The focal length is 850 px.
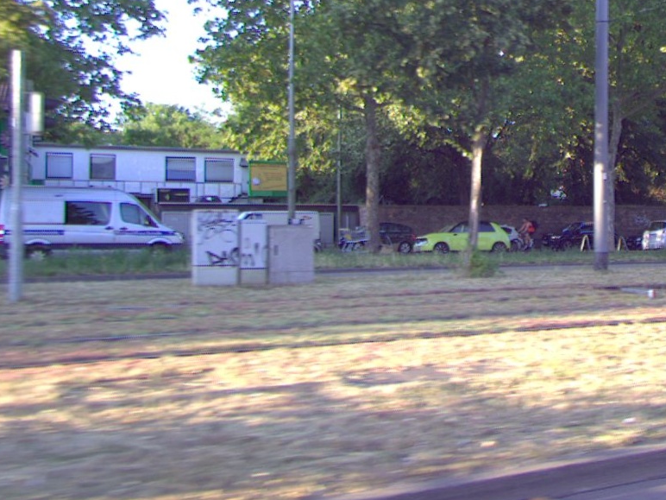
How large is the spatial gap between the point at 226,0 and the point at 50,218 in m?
8.98

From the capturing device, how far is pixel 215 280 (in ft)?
53.8

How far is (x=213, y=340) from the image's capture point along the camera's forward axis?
8574 mm

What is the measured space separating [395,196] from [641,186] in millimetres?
20575

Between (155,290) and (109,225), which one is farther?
(109,225)

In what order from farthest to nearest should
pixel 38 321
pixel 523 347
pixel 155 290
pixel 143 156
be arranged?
pixel 143 156 → pixel 155 290 → pixel 38 321 → pixel 523 347

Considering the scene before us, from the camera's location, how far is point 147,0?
1088 inches

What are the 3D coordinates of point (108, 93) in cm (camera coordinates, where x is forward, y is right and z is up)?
(3031, -731, 508)

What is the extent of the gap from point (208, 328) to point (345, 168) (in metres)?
35.2

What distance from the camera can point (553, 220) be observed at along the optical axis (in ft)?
158

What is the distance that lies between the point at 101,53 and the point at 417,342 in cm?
2289

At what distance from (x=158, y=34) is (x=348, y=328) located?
2079cm

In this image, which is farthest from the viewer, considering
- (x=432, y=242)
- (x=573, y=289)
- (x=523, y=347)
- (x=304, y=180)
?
(x=304, y=180)

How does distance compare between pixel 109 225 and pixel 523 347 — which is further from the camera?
pixel 109 225

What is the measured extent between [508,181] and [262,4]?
87.5 ft

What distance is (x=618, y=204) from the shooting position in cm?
4909

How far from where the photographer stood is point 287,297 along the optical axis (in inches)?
504

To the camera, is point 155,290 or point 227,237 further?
point 227,237

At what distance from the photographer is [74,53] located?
27.6 metres

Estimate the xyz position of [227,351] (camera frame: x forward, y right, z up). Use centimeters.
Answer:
(810, -90, -87)

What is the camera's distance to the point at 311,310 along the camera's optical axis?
11.1 metres

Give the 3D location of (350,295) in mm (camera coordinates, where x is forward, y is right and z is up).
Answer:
(12974, 302, -653)

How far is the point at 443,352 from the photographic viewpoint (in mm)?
7963
